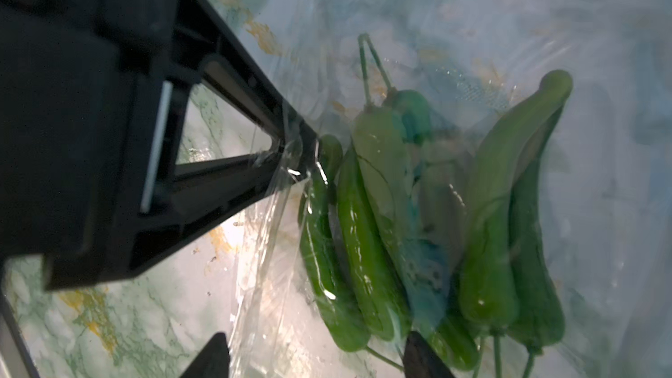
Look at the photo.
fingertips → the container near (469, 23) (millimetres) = 159
